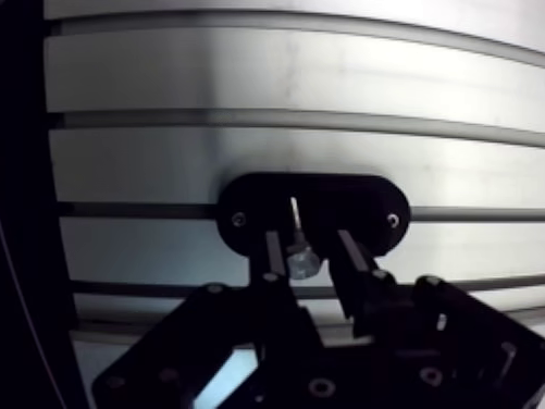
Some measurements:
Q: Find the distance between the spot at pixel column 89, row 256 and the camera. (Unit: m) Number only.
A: 0.222
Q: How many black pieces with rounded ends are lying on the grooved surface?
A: There is one.
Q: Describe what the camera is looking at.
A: The camera looks down at a silvery metal surface with long grooves running across it. A black, rounded-ended piece lies on the surface, with a small clear or silvery item at its middle. Dark gripper fingers reach in from the bottom of the view.
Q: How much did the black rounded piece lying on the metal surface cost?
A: The photo doesn't show what it cost, so I can't tell.
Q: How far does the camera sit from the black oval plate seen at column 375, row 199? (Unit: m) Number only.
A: 0.217
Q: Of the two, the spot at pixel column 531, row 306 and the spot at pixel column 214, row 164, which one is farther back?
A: spot at pixel column 531, row 306
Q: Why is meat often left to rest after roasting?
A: Resting lets the juices settle back through the meat, so less runs out when it is carved.
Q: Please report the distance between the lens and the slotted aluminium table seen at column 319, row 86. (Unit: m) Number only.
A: 0.203
